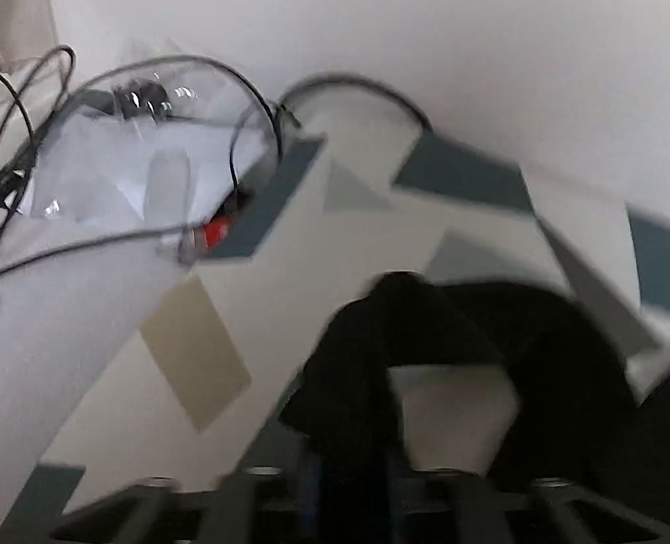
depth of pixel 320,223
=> about 0.330 m
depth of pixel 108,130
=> about 0.415 m
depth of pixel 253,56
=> about 0.419 m
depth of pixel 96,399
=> about 0.221 m
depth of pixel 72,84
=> about 0.477 m
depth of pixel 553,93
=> about 0.336 m
